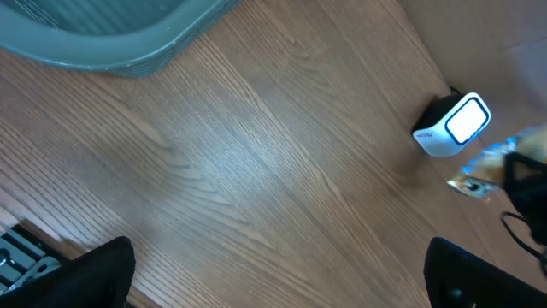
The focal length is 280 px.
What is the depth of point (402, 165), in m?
0.597
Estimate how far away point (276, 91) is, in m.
0.483
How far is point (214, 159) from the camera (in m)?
0.447
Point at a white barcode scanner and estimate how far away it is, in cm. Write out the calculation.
Position in the image: (455, 119)
Edges: (433, 102), (469, 141)
Size in pixels = sqrt((469 - 433)**2 + (141 - 102)**2) = 53 px
Physical size ~ 11.0 cm
Distance = focal length * physical size / size in pixels = 280 * 11.0 / 53 = 58.1 cm
